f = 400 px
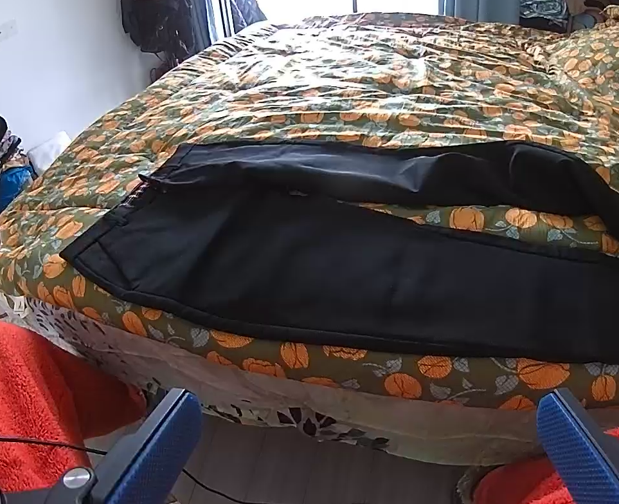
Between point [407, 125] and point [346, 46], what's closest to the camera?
point [407, 125]

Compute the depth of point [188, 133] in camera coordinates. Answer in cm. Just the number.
82

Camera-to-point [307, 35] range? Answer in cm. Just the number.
148

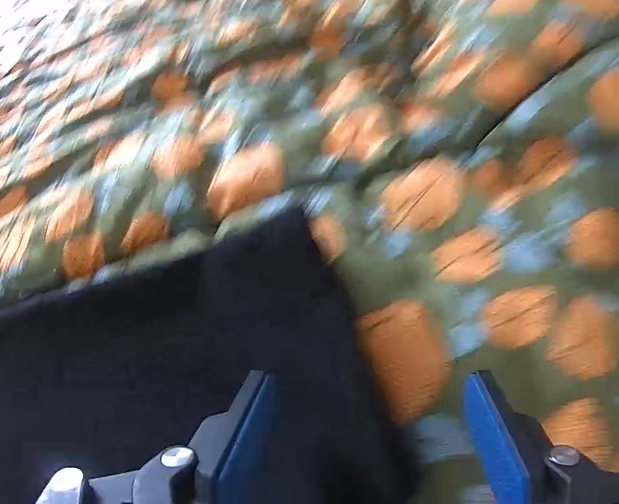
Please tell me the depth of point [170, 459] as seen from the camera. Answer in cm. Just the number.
7

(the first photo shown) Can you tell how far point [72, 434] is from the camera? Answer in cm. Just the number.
36

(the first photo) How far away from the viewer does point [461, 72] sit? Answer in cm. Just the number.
100

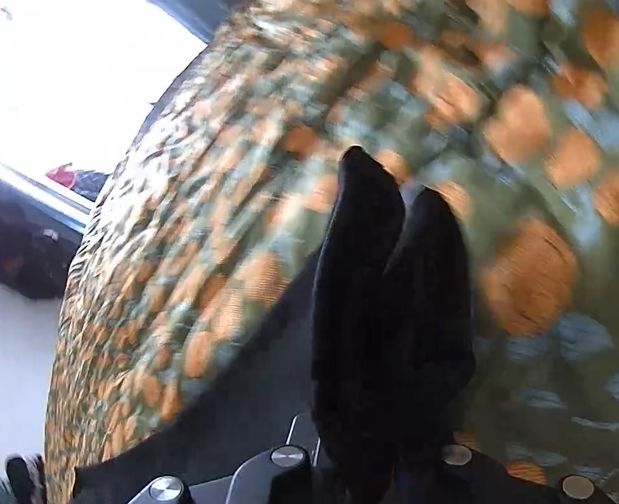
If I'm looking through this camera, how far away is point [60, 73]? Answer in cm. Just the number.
233

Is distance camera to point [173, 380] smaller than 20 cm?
no

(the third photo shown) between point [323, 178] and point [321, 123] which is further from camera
point [321, 123]

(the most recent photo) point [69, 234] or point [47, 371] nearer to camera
point [47, 371]

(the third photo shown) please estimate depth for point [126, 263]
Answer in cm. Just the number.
79

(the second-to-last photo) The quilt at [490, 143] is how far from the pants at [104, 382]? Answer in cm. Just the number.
20

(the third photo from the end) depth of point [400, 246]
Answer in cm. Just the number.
45

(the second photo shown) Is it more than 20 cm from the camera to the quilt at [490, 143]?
no

